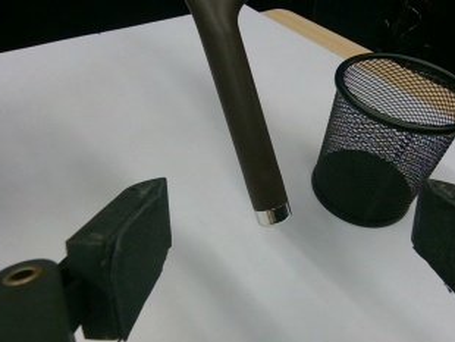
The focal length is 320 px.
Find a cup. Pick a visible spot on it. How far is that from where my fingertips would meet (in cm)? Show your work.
Where the fingertips would meet: pixel (288, 194), depth ~ 11.2 cm
Cup: pixel (405, 106), depth ~ 23.7 cm
Forward = object depth - fingertip depth = 23.7 - 11.2 = 12.5 cm
Right of the fingertips ~ 9.7 cm
Down from the fingertips ~ -5.8 cm
Straight-line distance = sqrt(forward**2 + right**2 + down**2) = sqrt(12.5**2 + 9.7**2 + (-5.8)**2) = 16.9 cm
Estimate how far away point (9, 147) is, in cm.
27.0
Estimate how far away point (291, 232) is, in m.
0.23
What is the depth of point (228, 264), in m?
0.21
